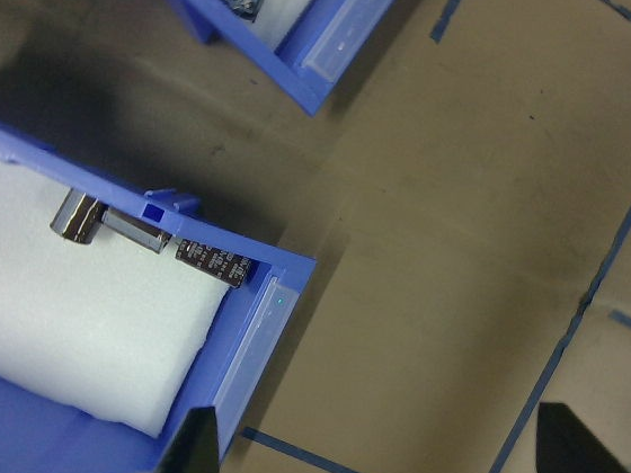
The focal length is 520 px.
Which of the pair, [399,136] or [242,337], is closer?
[242,337]

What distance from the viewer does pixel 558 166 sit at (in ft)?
1.472

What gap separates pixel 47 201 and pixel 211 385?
18.4 cm

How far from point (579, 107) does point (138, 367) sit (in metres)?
0.429

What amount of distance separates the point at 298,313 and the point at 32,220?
0.217 m

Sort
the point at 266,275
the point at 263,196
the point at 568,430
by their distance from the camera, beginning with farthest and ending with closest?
the point at 263,196
the point at 266,275
the point at 568,430

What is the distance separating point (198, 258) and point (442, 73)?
9.83 inches

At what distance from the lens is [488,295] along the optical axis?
45.9 centimetres

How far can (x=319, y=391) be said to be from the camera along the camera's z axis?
1.505 feet

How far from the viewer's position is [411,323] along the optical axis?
0.457 metres

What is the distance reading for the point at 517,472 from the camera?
18.98 inches

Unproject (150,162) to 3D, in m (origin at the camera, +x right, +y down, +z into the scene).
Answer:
(-0.133, -0.060, 0.425)

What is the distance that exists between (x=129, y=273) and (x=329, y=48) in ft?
0.743

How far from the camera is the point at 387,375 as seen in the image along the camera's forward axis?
1.514 feet

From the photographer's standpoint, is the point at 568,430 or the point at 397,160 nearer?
the point at 568,430

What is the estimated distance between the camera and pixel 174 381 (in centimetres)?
42.2

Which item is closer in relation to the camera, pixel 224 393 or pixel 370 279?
pixel 224 393

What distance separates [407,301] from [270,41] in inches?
9.59

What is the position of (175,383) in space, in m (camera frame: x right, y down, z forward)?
(-0.112, 0.117, 0.423)

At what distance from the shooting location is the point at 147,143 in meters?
0.423

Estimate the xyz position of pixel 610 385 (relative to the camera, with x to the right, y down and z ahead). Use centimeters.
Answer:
(27.6, 14.0, 47.8)

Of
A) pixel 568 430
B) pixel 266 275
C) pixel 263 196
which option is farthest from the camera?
pixel 263 196

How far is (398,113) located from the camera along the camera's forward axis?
0.433 m
